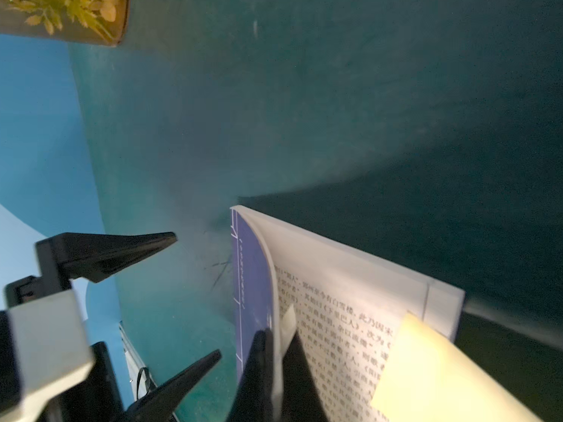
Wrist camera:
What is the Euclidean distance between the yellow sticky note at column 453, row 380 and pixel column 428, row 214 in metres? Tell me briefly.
Just about 0.057 m.
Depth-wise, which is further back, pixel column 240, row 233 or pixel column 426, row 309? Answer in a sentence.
Pixel column 240, row 233 lies farther out.
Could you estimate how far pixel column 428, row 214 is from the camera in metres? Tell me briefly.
Approximately 0.097 m.
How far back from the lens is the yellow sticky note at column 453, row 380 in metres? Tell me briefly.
Roughly 0.097 m.
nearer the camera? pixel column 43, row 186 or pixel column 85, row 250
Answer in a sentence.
That would be pixel column 85, row 250.
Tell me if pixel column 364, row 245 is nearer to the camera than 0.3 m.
yes
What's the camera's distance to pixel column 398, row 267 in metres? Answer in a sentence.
The camera is 0.106 m from pixel column 398, row 267.
